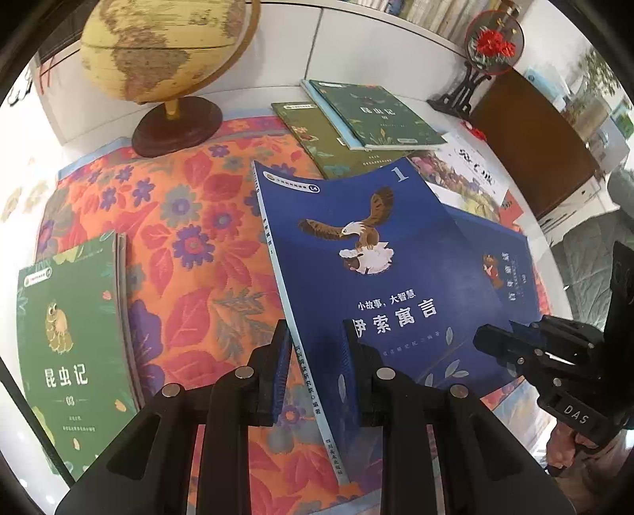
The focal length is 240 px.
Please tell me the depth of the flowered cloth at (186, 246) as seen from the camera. 20.0 centimetres
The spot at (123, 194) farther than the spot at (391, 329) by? 4.6 centimetres
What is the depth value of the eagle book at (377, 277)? 16.9 centimetres
